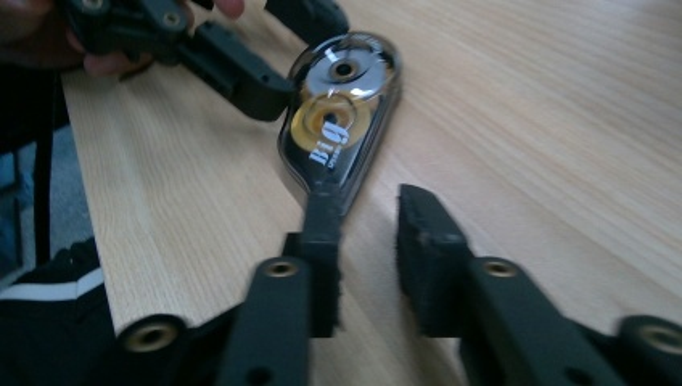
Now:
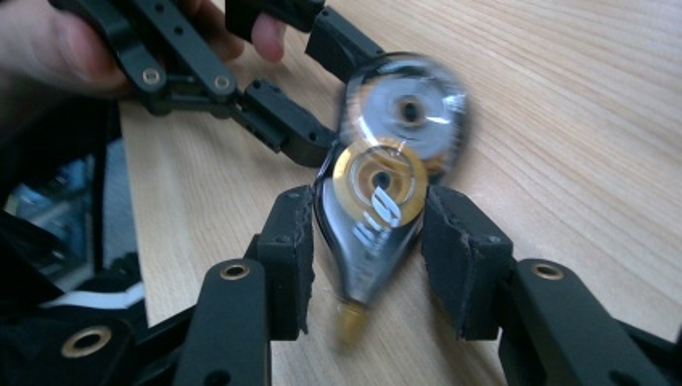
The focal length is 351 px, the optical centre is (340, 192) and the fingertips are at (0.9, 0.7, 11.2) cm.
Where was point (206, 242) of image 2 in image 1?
[168, 216]
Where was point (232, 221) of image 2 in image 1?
[195, 195]
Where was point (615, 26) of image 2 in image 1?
[552, 14]
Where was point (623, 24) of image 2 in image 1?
[558, 12]
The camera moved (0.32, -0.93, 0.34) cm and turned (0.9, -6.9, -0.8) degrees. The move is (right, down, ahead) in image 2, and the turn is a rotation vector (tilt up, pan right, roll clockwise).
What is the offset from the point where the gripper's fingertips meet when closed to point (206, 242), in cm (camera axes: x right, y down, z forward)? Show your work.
Match in image 1: (168, 216)
Lens distortion: small
With the camera's turn undone = (168, 216) rotated by (-0.9, 6.9, 0.8) degrees = (217, 218)
Parallax in y = 218 - 242 = -24 px
Pixels from centre = 218 - 192 = 26 px
Depth = (focal length · move down - pixels from centre · move ahead) / parallax = (351 · (-0.93) - 26 · 0.34) / (-24) = (-326.43 - 8.84) / (-24) = -335.27 / (-24) = 14.0 cm
Right of the camera = (x - centre x) · depth / focal length = (206 - 340) · 14.0 / 351 = -5.3 cm
Down from the camera = (y - centre y) · depth / focal length = (242 - 192) · 14.0 / 351 = 2.0 cm
From the fingertips = (right, down, depth) - fingertips = (-5.3, 2.0, 14.0) - (0.9, 0.7, 11.2) = (-6.2, 1.3, 2.8) cm
Would the fingertips close on that exact spot? no
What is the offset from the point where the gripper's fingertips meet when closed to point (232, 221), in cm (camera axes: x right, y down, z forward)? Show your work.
Match in image 1: (195, 195)
Lens distortion: small
With the camera's turn undone = (195, 195) rotated by (-0.9, 6.9, 0.8) degrees = (242, 199)
Parallax in y = 199 - 221 = -22 px
Pixels from centre = 199 - 192 = 7 px
Depth = (focal length · move down - pixels from centre · move ahead) / parallax = (351 · (-0.93) - 7 · 0.34) / (-22) = (-326.43 - 2.38) / (-22) = -328.81 / (-22) = 14.9 cm
Right of the camera = (x - centre x) · depth / focal length = (232 - 340) · 14.9 / 351 = -4.6 cm
Down from the camera = (y - centre y) · depth / focal length = (221 - 192) · 14.9 / 351 = 1.2 cm
From the fingertips = (right, down, depth) - fingertips = (-4.6, 1.2, 14.9) - (0.9, 0.7, 11.2) = (-5.5, 0.5, 3.7) cm
Would the fingertips close on that exact spot? no
